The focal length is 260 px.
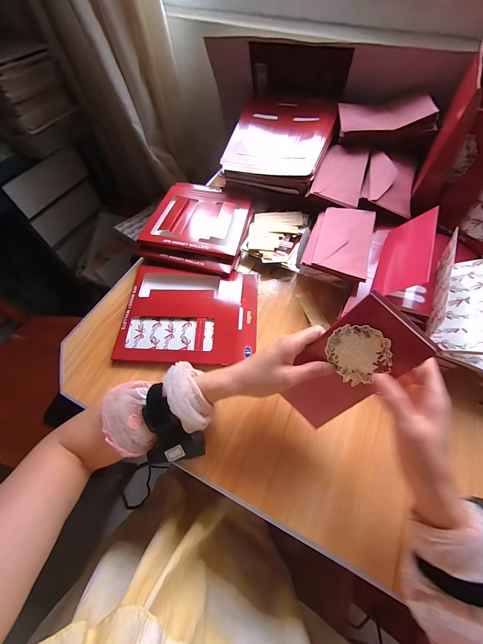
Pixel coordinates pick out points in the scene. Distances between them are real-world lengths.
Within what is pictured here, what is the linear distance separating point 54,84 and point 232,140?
2.078ft

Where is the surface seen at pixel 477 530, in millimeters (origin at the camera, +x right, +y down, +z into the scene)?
(213, 188, 233)

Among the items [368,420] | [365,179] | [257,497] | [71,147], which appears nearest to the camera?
[257,497]

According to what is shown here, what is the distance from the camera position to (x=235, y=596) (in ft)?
1.19

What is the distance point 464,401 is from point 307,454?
0.815ft

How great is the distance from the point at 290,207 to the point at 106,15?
62.5 centimetres

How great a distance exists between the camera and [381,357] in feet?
0.92

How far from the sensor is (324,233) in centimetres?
46.7

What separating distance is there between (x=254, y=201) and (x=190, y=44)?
501mm

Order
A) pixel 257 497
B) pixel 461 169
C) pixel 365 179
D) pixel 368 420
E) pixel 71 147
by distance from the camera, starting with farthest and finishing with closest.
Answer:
pixel 71 147 > pixel 365 179 > pixel 461 169 > pixel 368 420 > pixel 257 497

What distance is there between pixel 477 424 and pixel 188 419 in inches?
16.16

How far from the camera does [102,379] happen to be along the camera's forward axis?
0.42m

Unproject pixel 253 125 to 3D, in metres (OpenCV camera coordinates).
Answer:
(0.029, -0.466, 0.613)

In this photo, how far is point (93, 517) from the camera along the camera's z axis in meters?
0.86

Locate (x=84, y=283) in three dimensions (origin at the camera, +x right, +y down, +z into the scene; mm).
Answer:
(-709, -174, 1169)

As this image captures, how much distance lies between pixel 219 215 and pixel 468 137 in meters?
0.45

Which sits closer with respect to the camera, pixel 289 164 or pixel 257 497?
pixel 257 497

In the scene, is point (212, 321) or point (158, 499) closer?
point (212, 321)

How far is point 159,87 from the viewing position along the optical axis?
28.87 inches

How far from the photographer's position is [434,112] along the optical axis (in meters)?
0.52

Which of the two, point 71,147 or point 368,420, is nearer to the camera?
point 368,420

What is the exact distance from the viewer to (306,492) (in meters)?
0.34

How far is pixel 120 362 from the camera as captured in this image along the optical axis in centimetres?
42.8
